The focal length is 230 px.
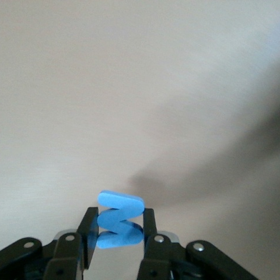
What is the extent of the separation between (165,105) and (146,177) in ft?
0.210

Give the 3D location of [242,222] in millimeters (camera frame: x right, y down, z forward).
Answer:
(87, 70, 192)

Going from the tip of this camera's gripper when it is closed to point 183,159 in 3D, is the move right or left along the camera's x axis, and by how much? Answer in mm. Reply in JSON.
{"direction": "right", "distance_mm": 52}

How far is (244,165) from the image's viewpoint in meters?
0.193

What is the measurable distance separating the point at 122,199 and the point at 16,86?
0.147 metres

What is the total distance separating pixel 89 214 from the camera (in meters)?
0.146

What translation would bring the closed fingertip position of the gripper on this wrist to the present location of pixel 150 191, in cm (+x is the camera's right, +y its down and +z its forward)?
(2.4, -1.9, 3.3)

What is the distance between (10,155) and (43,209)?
5.8cm

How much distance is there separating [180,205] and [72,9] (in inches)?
7.86

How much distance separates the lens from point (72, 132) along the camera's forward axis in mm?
200

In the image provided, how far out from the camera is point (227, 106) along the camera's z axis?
0.195 m

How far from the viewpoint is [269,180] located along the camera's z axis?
0.192 m

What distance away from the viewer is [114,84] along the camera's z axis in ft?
0.654

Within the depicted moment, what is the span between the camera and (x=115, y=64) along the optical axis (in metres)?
0.200

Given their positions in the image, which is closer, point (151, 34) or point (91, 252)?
point (91, 252)

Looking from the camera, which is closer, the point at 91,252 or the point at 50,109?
the point at 91,252

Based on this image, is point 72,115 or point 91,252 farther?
point 72,115

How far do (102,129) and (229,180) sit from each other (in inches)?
4.65

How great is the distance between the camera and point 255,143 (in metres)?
0.193

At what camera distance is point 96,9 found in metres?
0.201

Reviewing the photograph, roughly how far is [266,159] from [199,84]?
0.280ft

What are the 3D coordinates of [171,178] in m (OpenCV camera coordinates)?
(0.027, 0.033, 0.196)

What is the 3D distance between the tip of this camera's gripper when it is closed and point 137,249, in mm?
47

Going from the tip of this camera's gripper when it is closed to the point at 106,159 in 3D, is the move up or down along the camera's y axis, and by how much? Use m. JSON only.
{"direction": "up", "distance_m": 0.046}

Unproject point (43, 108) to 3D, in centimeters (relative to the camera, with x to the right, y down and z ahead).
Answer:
(-8.7, -2.9, 20.2)
